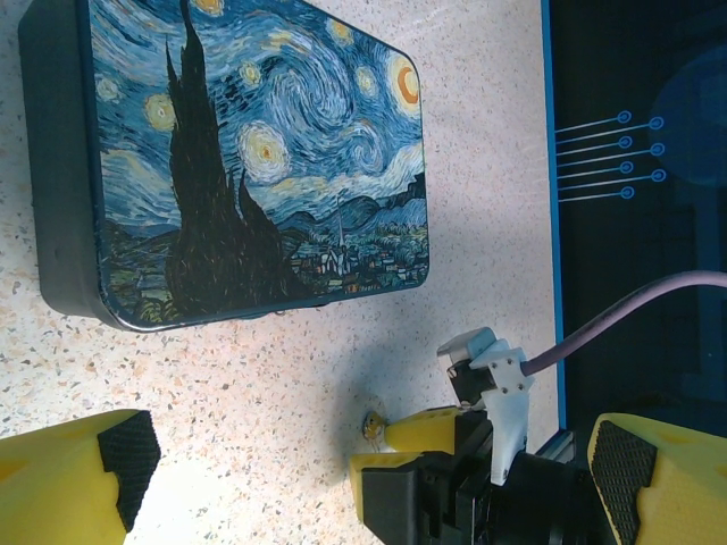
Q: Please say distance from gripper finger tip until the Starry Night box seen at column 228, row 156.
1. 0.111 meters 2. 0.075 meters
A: 1.
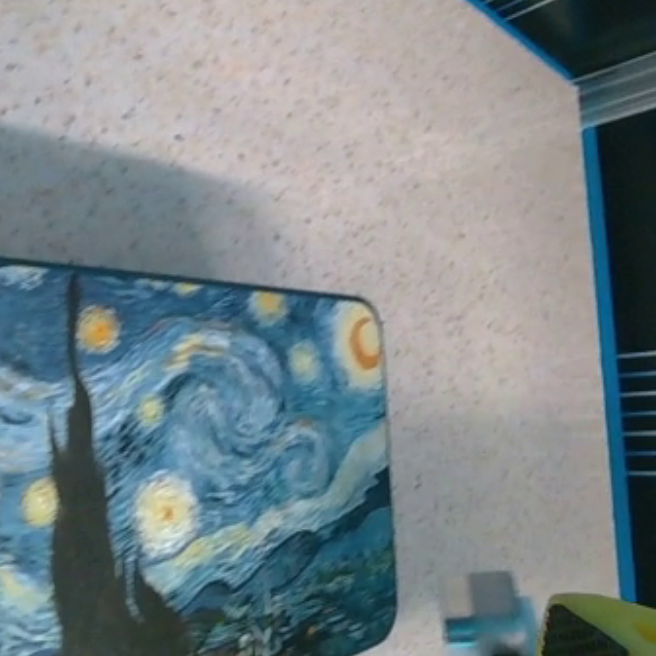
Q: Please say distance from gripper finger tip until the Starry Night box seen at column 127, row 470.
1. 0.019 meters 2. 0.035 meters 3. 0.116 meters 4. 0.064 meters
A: 3.
